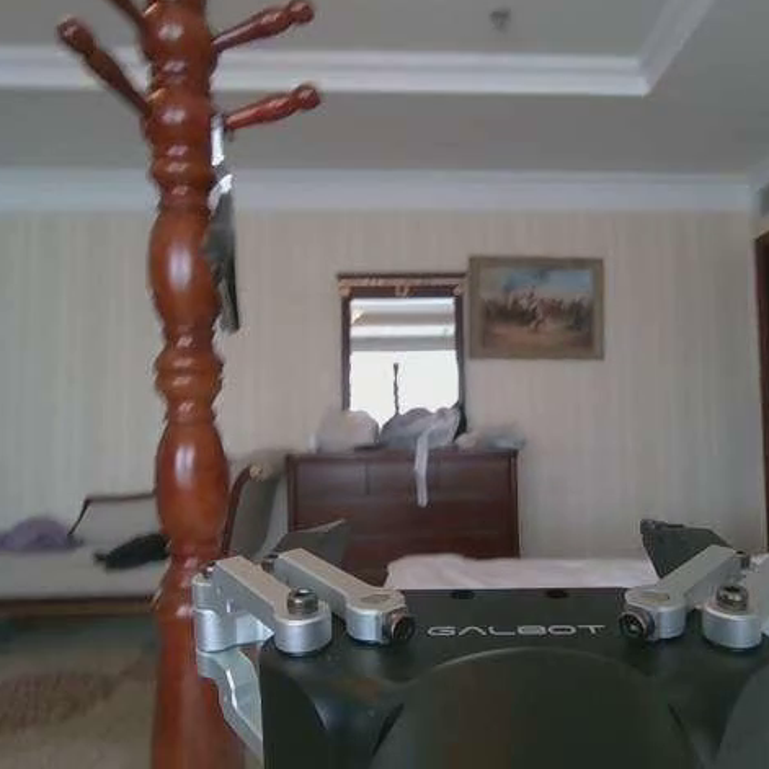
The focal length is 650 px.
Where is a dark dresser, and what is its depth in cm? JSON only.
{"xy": [366, 487], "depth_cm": 323.4}
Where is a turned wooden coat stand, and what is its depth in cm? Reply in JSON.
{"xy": [182, 46], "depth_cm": 69.5}
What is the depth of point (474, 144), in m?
3.461
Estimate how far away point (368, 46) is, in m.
2.729
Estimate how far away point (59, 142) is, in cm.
332.0
